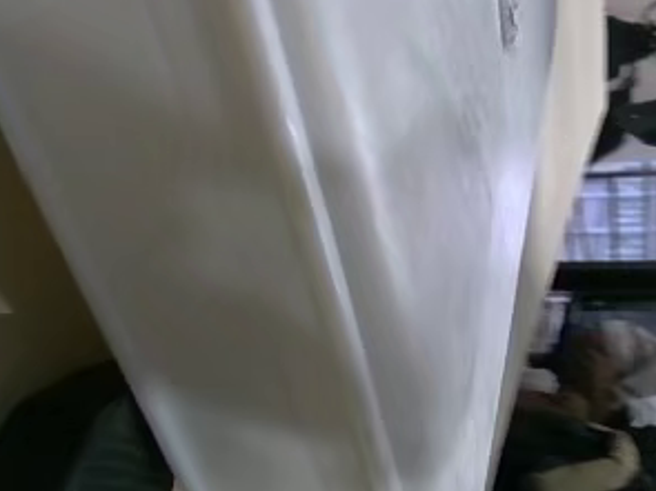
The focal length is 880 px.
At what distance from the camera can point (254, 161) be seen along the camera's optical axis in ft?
0.205

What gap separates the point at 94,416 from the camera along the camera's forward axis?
0.253ft

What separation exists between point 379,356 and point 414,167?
0.055ft

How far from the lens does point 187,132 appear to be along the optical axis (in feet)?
0.206

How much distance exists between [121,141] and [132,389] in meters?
0.026

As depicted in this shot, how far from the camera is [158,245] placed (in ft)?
0.225

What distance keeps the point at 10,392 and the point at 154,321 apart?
0.014 m

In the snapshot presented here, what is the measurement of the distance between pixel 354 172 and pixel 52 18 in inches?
0.88

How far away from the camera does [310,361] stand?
71 mm

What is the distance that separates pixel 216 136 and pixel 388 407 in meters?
0.027

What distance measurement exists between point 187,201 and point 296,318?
0.040 feet

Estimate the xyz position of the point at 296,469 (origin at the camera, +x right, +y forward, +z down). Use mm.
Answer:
(-3, 80, 21)

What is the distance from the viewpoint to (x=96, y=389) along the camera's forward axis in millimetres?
81

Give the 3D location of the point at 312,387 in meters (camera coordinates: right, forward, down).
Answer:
(-0.001, 0.073, 0.012)

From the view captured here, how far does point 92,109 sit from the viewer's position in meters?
0.064

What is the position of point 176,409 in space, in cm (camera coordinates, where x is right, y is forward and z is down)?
(-1.3, 8.0, 1.5)

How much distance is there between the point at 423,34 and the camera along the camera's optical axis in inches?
3.19

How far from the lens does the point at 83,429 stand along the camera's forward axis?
2.97 inches
